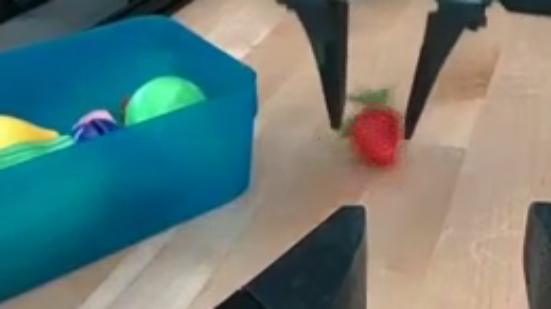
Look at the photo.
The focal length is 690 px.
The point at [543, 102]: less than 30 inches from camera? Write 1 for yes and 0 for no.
1
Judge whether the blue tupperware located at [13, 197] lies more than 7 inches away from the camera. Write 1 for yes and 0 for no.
1
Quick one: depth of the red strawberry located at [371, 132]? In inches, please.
14.8 inches or so.
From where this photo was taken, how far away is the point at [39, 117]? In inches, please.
16.5 inches, roughly.
